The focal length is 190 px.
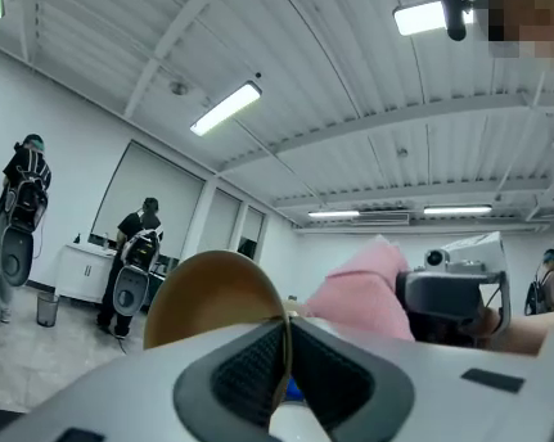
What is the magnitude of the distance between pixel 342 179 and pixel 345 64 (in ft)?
7.041

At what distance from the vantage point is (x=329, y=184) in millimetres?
3690

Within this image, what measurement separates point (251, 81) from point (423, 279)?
2.002 m

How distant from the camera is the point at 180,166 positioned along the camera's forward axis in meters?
3.334

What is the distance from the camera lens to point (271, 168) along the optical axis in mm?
3568

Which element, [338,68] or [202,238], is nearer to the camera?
[338,68]

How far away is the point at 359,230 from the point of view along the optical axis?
4.506 meters

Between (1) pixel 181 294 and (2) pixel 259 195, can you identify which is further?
(2) pixel 259 195

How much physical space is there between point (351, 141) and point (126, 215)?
357.5 cm

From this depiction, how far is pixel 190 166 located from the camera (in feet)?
11.423

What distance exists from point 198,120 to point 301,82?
1270mm

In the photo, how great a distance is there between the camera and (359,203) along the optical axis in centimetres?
408.7

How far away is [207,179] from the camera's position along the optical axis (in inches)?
148.41

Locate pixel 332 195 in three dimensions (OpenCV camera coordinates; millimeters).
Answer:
(1180, -538, 4033)

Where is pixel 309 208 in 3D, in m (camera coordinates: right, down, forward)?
(0.802, -0.307, 4.786)

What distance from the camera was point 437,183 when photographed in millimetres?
2723

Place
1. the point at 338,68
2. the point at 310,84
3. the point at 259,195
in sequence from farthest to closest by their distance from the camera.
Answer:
1. the point at 259,195
2. the point at 310,84
3. the point at 338,68
